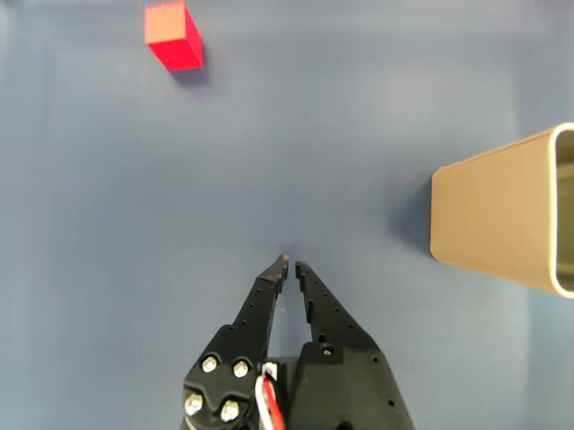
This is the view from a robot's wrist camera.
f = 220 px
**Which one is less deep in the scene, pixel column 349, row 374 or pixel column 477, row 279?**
Pixel column 349, row 374 is in front.

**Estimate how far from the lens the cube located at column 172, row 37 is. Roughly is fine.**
Close to 143 millimetres.

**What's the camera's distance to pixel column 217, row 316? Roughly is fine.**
The camera is 167 millimetres from pixel column 217, row 316.

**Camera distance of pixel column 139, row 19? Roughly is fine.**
174 millimetres or so.

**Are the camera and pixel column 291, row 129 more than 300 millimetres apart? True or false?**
false

